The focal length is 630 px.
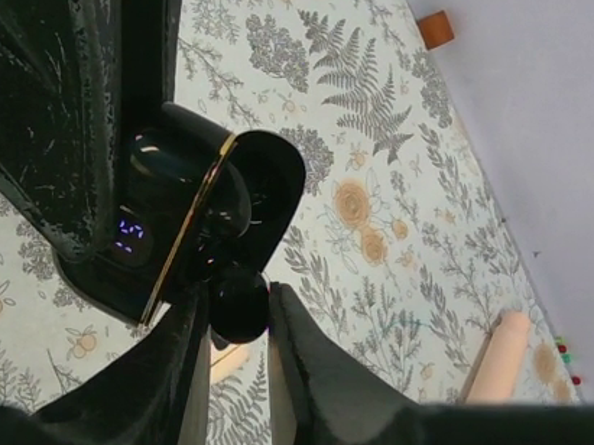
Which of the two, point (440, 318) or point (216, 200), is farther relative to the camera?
point (440, 318)

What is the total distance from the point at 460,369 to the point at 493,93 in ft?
0.886

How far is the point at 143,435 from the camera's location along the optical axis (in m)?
0.060

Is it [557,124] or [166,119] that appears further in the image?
[557,124]

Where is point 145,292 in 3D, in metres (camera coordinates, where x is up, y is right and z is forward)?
(-0.015, -0.034, 0.136)

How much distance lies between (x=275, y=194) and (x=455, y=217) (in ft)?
1.612

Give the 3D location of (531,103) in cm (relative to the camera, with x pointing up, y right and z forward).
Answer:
(11.4, 22.1, 61.4)

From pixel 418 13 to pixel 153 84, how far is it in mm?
563

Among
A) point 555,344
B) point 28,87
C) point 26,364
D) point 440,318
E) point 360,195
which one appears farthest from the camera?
point 555,344

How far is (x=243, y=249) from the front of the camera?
150 millimetres

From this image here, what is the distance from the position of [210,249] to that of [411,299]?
44.3 centimetres

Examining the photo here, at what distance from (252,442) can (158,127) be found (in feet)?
1.170

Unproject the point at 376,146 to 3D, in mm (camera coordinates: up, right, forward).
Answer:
(68, 69, 565)

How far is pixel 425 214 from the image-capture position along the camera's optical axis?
0.590 metres

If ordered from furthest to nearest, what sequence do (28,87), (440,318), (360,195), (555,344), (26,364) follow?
(555,344), (440,318), (360,195), (26,364), (28,87)

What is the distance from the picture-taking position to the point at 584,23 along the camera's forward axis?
0.549 metres

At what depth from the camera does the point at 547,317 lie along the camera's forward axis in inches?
27.42

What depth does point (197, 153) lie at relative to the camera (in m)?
0.126

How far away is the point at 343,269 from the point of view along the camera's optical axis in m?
0.517

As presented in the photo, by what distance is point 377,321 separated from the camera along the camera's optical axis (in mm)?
532

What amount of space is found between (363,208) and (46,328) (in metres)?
0.282

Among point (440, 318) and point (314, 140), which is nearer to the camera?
point (314, 140)

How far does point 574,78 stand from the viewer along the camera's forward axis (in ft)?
1.891
